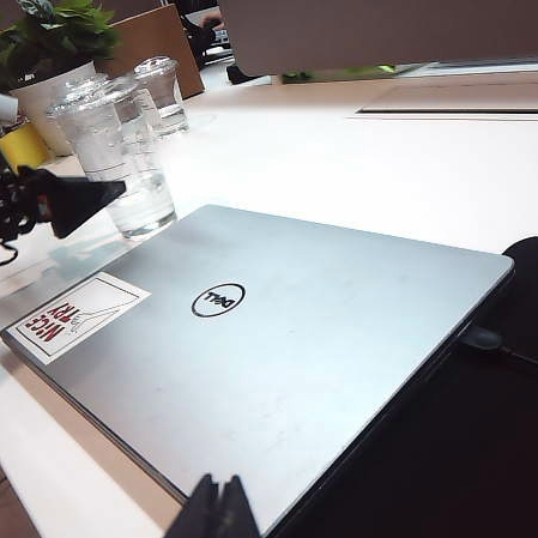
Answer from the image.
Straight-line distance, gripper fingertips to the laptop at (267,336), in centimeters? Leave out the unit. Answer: 24.7
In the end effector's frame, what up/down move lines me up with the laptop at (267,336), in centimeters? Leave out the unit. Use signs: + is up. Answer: -12.4
